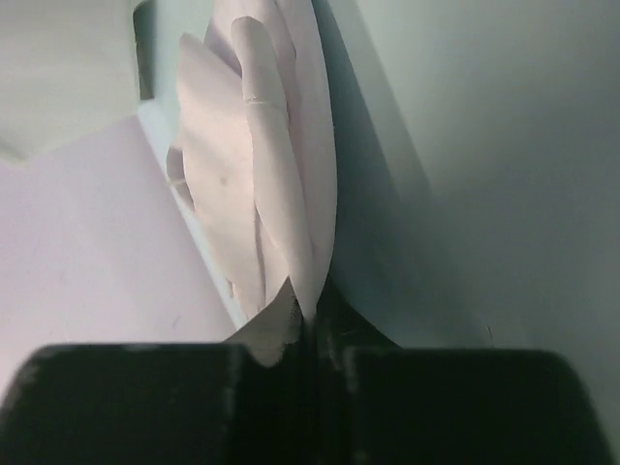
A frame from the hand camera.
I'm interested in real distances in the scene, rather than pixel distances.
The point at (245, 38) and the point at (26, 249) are 34 in apart.
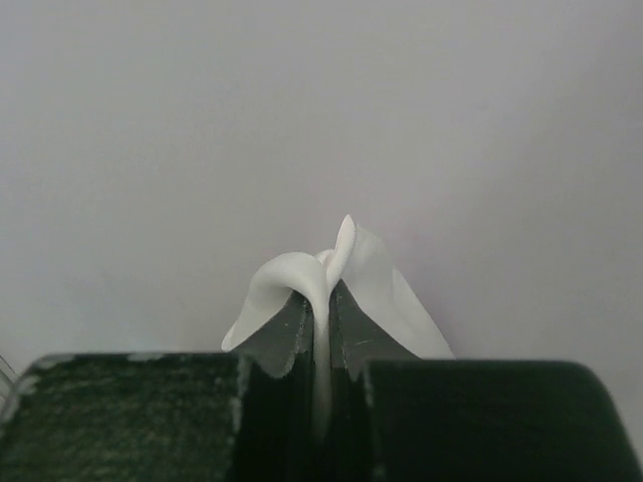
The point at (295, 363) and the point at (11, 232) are 19 in apart.
